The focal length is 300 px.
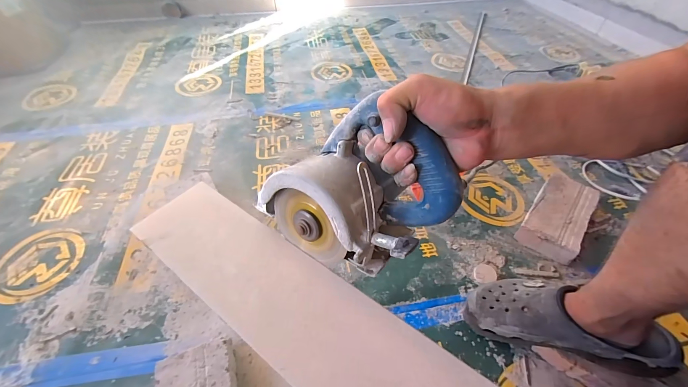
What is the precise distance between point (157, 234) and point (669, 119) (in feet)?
1.75

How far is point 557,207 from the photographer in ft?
2.12

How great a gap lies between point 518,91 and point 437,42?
1293 mm

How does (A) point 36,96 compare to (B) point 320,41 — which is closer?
(A) point 36,96

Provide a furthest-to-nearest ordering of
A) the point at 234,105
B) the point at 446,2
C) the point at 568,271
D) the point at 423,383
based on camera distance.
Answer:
the point at 446,2 → the point at 234,105 → the point at 568,271 → the point at 423,383

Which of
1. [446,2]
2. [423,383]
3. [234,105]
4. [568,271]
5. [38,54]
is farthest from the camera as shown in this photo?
[446,2]

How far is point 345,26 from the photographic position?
148.5 cm

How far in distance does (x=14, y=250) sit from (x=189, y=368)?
0.51 m

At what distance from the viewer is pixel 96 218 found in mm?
687

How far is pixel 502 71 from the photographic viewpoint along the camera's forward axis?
1.17 metres

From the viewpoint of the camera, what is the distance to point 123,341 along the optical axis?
50.3cm

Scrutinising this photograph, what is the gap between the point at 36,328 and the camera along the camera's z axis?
0.52 m

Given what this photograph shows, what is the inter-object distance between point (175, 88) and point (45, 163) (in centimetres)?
43.3

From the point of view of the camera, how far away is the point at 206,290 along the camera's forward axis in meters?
0.30

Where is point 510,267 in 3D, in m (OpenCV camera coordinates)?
(0.332, 0.147, 0.600)

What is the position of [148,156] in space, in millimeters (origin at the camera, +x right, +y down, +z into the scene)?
(-538, -102, 827)

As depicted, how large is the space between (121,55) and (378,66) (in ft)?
3.43

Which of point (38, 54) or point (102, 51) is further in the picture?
point (102, 51)

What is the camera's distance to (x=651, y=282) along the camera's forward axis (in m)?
0.31

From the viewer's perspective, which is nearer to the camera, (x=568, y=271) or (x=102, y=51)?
(x=568, y=271)

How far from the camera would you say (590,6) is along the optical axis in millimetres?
1453

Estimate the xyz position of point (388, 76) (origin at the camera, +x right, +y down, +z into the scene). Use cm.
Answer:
(16.9, -44.0, 113.5)

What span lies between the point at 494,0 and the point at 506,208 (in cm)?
168.5
